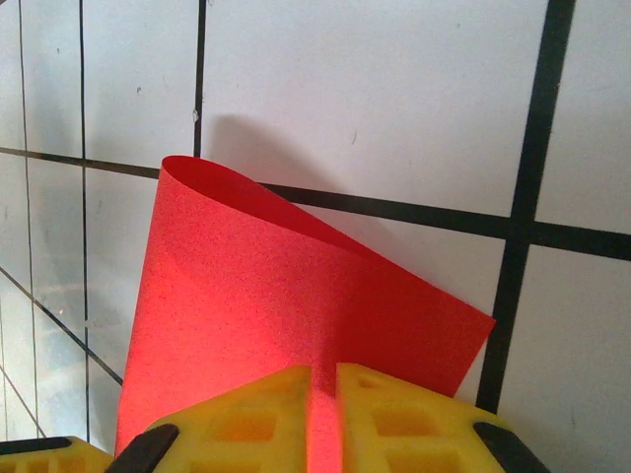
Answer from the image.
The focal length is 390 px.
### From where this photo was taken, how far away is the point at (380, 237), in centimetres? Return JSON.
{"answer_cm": 8.6}

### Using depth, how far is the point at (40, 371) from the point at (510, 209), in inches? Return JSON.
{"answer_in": 12.8}

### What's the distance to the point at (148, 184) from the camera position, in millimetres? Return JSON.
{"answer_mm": 152}

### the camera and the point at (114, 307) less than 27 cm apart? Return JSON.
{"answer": true}

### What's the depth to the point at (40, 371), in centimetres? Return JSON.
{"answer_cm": 27.5}

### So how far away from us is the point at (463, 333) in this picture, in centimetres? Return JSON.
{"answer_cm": 7.4}

